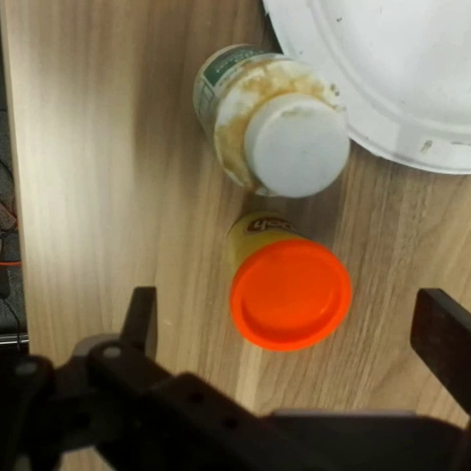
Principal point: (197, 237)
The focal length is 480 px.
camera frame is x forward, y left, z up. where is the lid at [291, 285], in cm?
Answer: (19.8, -3.9, -2.0)
